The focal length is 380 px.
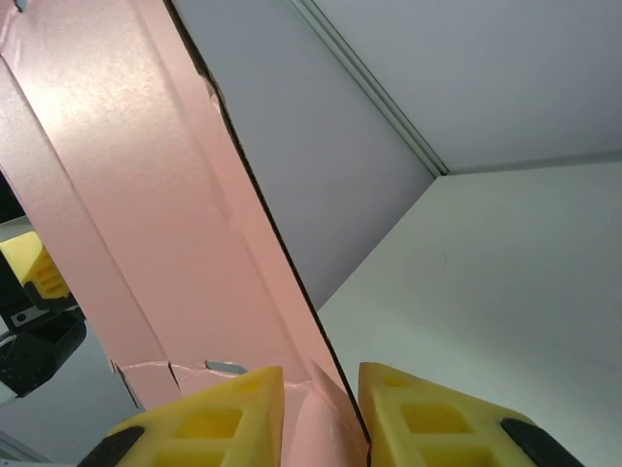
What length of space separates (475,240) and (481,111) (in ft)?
0.76

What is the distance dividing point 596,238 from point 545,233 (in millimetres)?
67

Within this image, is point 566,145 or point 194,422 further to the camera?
point 566,145

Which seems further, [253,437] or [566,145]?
[566,145]

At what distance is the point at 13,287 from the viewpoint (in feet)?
0.82

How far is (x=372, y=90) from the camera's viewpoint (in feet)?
2.62

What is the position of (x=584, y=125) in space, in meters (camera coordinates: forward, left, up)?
(0.524, -0.379, 0.150)

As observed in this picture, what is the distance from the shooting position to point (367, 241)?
0.83 meters

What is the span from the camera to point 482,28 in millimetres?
532

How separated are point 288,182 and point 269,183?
0.124 feet

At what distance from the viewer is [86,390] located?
67.2 cm

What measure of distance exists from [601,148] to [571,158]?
3.9 centimetres

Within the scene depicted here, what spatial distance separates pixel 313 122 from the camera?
2.565ft

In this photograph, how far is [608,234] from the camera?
1.358 feet

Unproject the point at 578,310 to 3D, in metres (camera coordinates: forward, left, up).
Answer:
(0.374, -0.264, -0.077)

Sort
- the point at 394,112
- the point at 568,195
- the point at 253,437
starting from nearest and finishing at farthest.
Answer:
1. the point at 253,437
2. the point at 568,195
3. the point at 394,112

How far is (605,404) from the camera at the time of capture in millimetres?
300

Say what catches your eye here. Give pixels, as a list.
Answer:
- card [146, 195]
